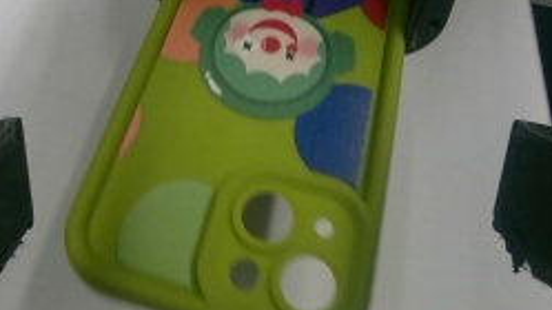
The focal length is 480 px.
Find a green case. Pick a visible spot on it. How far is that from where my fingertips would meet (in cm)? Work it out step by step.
Where the fingertips would meet: pixel (260, 136), depth ≈ 11.4 cm
Green case: pixel (227, 211), depth ≈ 12.0 cm
Ahead = object depth - fingertip depth = 12.0 - 11.4 = 0.6 cm
Right of the fingertips ≈ -0.8 cm
Down from the fingertips ≈ 1.9 cm
Distance = √(ahead² + right² + down²) = √(0.6² + (-0.8)² + 1.9²) = 2.1 cm
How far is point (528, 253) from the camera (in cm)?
8.1
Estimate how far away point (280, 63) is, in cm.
14.1
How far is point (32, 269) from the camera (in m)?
0.175
